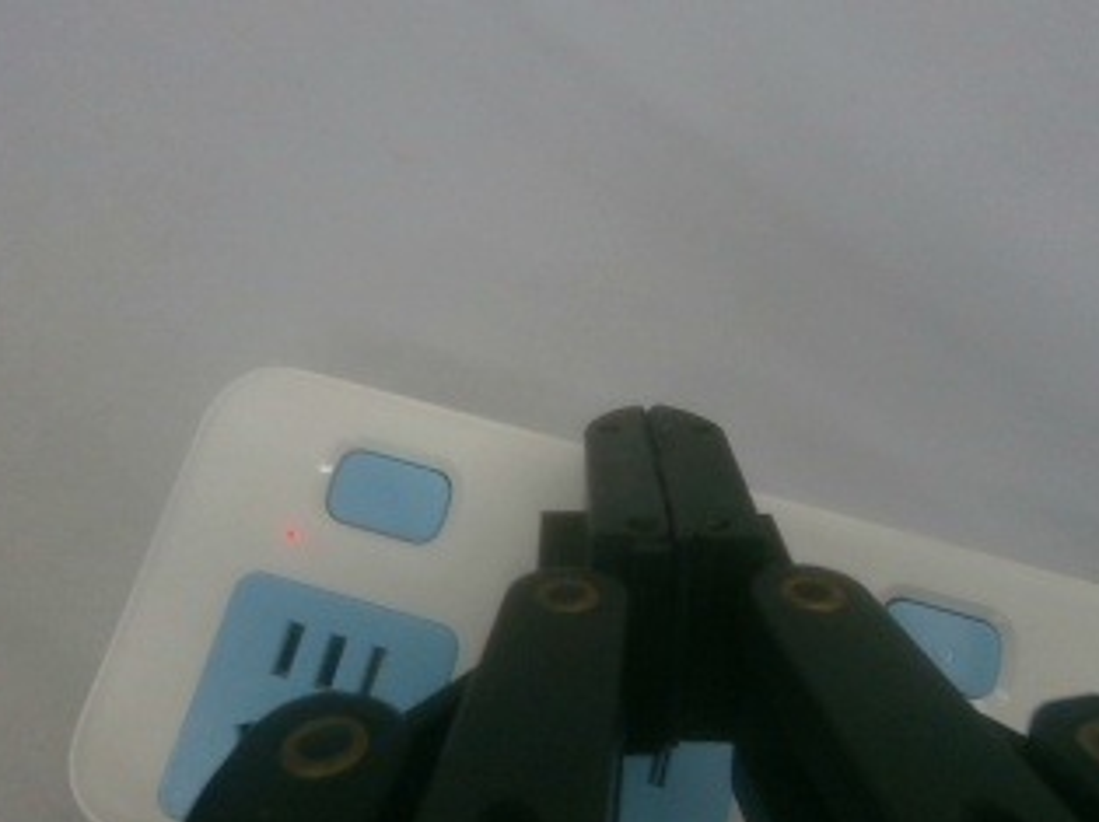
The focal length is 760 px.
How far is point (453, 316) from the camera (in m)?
0.15
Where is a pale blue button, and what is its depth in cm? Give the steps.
Position in the image: (386, 491)
Edge pixels: (335, 481), (446, 512)
Size in the image = √((446 − 335)² + (512 − 481)²) = 115 px
Real size ≈ 1.7 cm
Depth = focal length × real size ÷ size in the image = 760 × 1.7 ÷ 115 = 11.2 cm
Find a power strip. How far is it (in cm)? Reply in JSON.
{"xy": [348, 540], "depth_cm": 11.1}
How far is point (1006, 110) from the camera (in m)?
0.17
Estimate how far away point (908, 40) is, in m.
0.17
